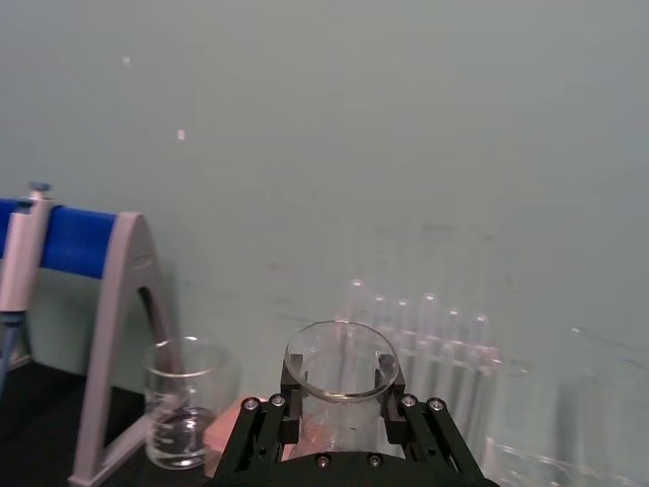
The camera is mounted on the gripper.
I want to know how far the spot at (x=554, y=285) is from the camera. (in meters)

0.380 meters

how far past the spot at (x=248, y=333) is the spot at (x=41, y=337), depth-wise
(in meters)

0.117 meters

Compute the depth of the spot at (x=485, y=251) in camera coordinates. (in meters)

0.394 meters

Please tell me the depth of the spot at (x=401, y=311) as seen from the camera. (in meters)

0.430 meters

Is the distance from the camera to the spot at (x=171, y=91) greater than the distance to the spot at (x=608, y=385)?

Yes

what is distance between the spot at (x=171, y=91) and the spot at (x=485, y=251)
(in meters)

0.398 meters

How distant is the spot at (x=41, y=337) from the spot at (x=248, y=333)? (in meters)

0.367 meters

